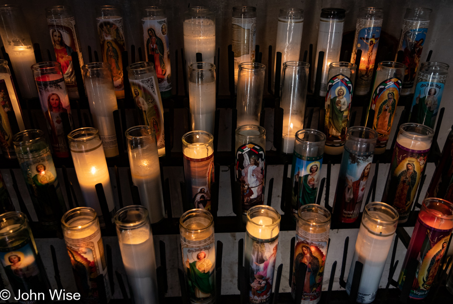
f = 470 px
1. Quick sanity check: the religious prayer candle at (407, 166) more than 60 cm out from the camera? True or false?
True
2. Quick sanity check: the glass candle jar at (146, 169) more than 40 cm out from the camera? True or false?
True
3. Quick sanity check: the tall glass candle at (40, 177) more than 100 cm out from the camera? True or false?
False
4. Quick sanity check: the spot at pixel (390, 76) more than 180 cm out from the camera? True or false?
False
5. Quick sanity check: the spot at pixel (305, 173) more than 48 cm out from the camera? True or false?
True
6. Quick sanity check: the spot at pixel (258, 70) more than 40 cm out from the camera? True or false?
True
